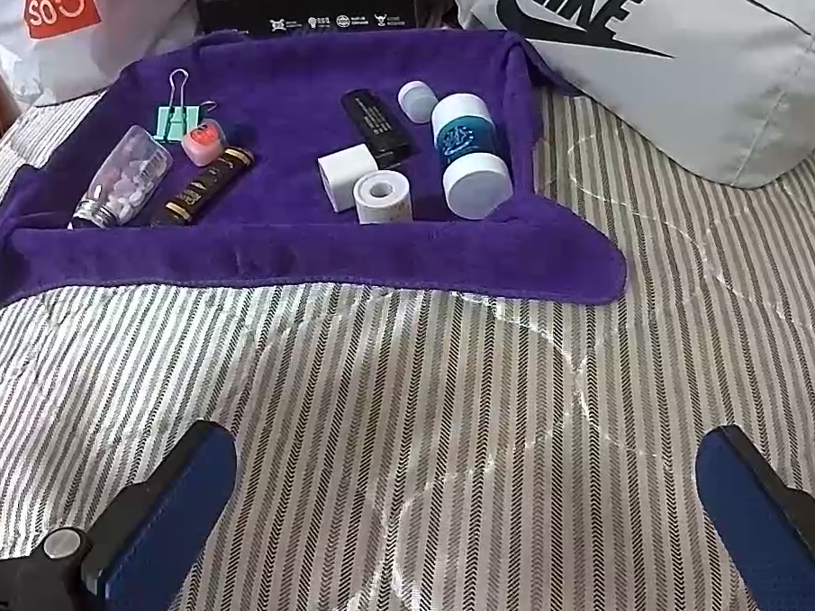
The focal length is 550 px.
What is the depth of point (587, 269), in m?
0.261
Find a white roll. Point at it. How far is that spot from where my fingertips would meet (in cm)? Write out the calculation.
Where the fingertips would meet: pixel (471, 421), depth ≈ 12.9 cm
White roll: pixel (382, 196), depth ≈ 28.4 cm
Ahead = object depth − fingertip depth = 28.4 − 12.9 = 15.5 cm
Right of the fingertips ≈ -4.5 cm
Down from the fingertips ≈ -7.4 cm
Distance = √(ahead² + right² + down²) = √(15.5² + (-4.5)² + (-7.4)²) = 17.8 cm
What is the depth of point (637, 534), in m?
0.195
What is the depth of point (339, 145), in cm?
34.9
